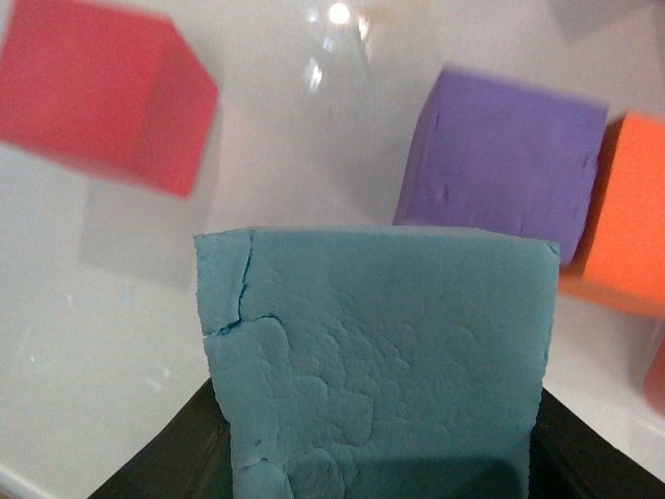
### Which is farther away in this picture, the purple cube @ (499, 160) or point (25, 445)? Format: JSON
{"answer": "point (25, 445)"}

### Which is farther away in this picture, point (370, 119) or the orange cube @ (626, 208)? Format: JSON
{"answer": "point (370, 119)"}

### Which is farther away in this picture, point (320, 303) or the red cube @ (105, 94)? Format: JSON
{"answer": "red cube @ (105, 94)"}

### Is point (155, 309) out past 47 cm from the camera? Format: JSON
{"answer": false}

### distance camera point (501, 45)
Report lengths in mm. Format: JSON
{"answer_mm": 206}

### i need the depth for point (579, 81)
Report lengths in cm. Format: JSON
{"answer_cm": 20.5}

